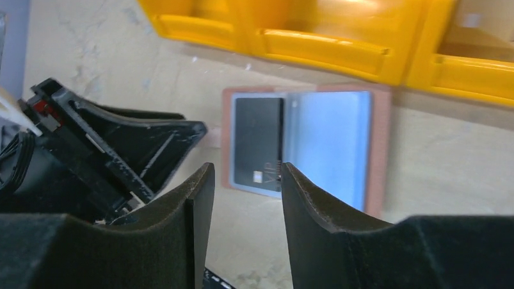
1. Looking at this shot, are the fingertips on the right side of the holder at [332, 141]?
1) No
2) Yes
1)
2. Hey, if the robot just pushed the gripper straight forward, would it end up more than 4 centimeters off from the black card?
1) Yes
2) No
1)
